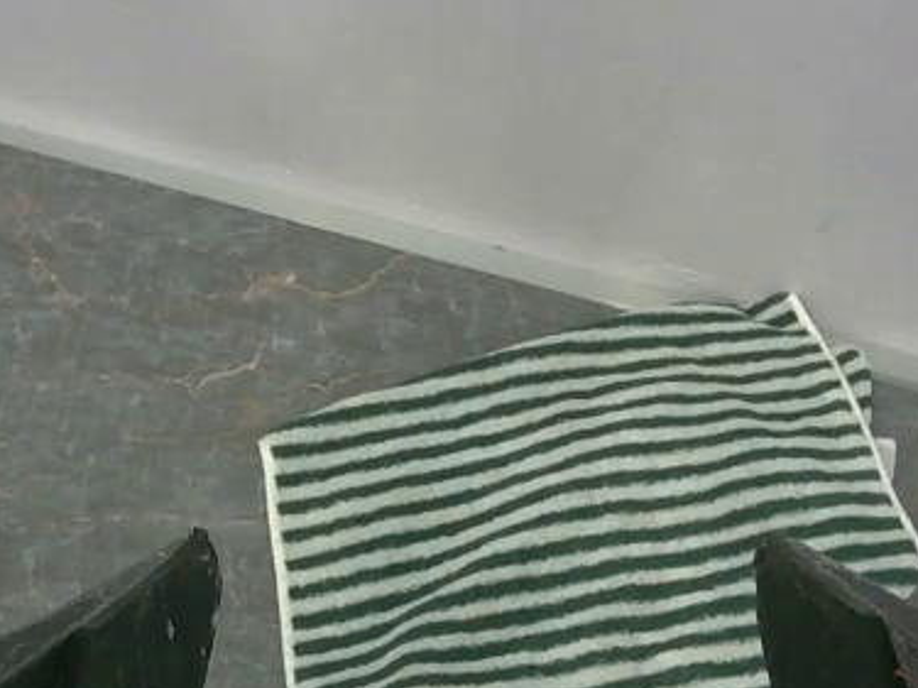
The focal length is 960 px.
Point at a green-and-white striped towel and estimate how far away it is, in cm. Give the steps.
Location: (515, 532)
Opposite edges: (277, 583), (899, 506)
Span in the image = √((899 - 277)² + (583 - 506)²) = 627 px
Real span ≈ 34.2 cm
Distance from the camera = focal length × real span / span in the image = 960 × 34.2 / 627 = 52.4 cm
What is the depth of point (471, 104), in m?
0.54
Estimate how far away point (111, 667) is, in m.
0.11
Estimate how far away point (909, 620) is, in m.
0.10
